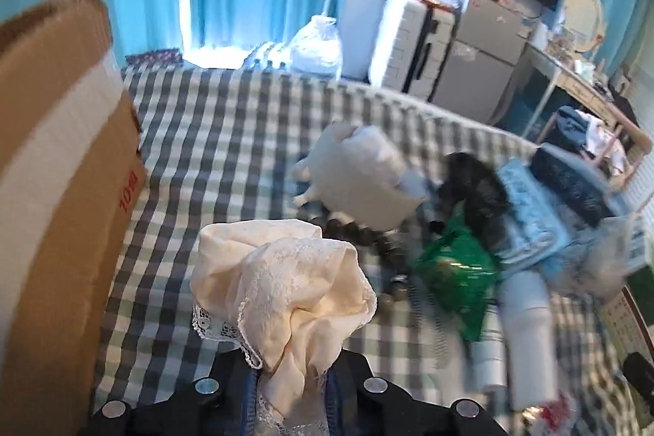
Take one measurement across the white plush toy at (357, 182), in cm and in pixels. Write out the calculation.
Actual size ≈ 7.1 cm
Opposite edges: (313, 146), (402, 219)
Size in the image = √((402 − 313)² + (219 − 146)²) = 115 px
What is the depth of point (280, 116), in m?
0.242
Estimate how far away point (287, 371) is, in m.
0.084
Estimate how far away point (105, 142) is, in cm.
13.1
